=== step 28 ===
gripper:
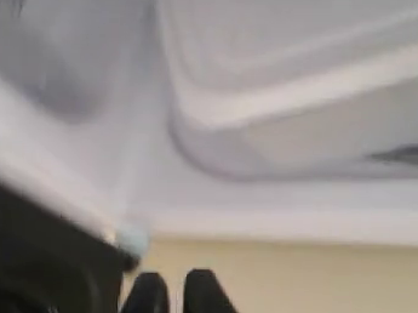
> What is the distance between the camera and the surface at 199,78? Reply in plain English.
The surface at 199,78 is at a depth of 0.181 m.
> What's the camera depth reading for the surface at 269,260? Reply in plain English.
Along the camera's viewing axis, the surface at 269,260 is 0.271 m out.
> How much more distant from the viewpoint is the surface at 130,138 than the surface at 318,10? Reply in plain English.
In this image, the surface at 130,138 is behind the surface at 318,10 by roughly 0.098 m.
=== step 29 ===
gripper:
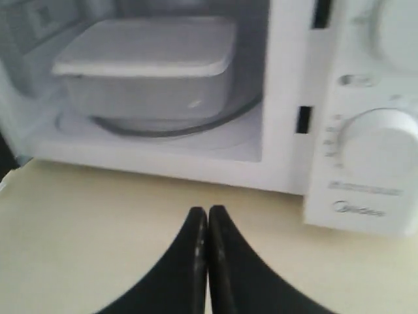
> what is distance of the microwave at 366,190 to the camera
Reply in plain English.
The microwave at 366,190 lies at roughly 0.231 m from the camera.
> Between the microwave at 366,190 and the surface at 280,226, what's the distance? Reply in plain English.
Measured point to point, the microwave at 366,190 and the surface at 280,226 are 0.093 m apart.
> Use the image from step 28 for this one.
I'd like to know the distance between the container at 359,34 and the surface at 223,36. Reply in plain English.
distance from the container at 359,34 to the surface at 223,36 is roughly 0.040 m
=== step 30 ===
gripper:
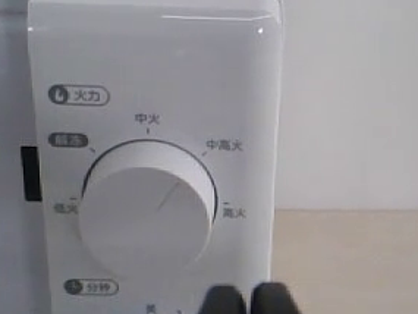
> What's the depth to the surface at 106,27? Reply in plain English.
Seen from the camera, the surface at 106,27 lies at a depth of 0.225 m.
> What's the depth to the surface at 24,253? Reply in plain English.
The depth at the surface at 24,253 is 0.296 m.
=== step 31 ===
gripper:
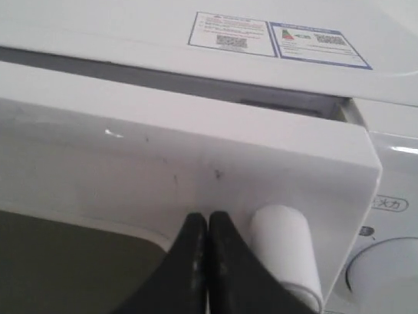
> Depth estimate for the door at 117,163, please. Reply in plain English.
The door at 117,163 is at a depth of 0.119 m.
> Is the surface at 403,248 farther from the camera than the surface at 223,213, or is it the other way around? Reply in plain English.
In this photo, of the surface at 403,248 and the surface at 223,213, the more distant one is the surface at 403,248.
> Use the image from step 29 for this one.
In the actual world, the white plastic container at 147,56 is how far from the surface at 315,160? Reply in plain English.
The surface at 315,160 lies at a distance from the white plastic container at 147,56 of about 0.186 m.
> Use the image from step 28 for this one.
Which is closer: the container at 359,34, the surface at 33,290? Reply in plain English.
Of the two, the container at 359,34 and the surface at 33,290, the one nearest the camera is the container at 359,34.
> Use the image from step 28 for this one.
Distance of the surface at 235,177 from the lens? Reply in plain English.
The z-distance from the camera to the surface at 235,177 is 0.238 m.
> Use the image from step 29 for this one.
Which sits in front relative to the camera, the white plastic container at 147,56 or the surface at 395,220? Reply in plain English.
Of the white plastic container at 147,56 and the surface at 395,220, the shallower in depth is the surface at 395,220.
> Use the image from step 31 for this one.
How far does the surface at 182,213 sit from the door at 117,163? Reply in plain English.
The distance from the door at 117,163 to the surface at 182,213 is 0.027 m.
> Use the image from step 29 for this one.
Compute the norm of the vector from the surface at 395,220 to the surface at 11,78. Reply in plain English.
The direct distance between the surface at 395,220 and the surface at 11,78 works out to 0.390 m.
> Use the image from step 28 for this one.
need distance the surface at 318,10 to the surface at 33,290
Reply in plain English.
The distance separating the surface at 318,10 and the surface at 33,290 is roughly 0.149 m.
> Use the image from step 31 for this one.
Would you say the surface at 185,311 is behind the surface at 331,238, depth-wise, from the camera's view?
no
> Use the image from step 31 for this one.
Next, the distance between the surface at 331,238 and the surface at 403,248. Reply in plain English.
The vector from the surface at 331,238 to the surface at 403,248 has a length of 0.051 m.
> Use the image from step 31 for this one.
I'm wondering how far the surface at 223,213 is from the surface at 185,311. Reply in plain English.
The segment joining the surface at 185,311 and the surface at 223,213 has a length of 0.048 m.
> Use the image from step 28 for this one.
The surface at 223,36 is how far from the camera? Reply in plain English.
The depth of the surface at 223,36 is 0.178 m.
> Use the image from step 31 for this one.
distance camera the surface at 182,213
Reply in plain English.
The camera is separated from the surface at 182,213 by 0.126 m.
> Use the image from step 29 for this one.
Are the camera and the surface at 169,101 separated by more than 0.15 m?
yes
